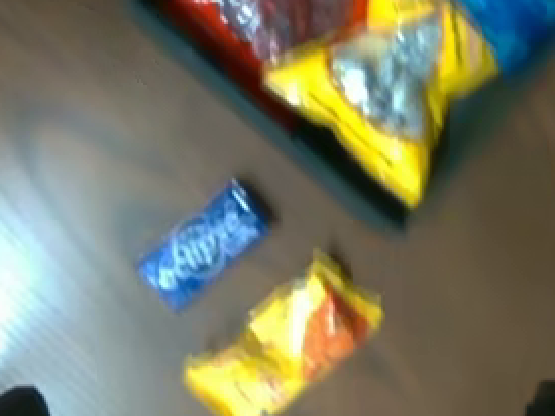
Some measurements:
Q1. If I nudge the yellow cheese packet at (317,318) closer to the dark blue snack packet at (229,227), which way does it travel in the photo, right or left?
[A] left
[B] right
A1. A

Q2. If the gripper were directly over the yellow cheese packet at (317,318) but should be over the dark blue snack packet at (229,227), which way should it shift to correct the error, left or right?
[A] left
[B] right
A2. A

Q3. Which side of the photo, top or bottom, should a crop start from so that the dark blue snack packet at (229,227) disappears before the yellow cheese packet at (317,318)?
[A] bottom
[B] top
A3. B

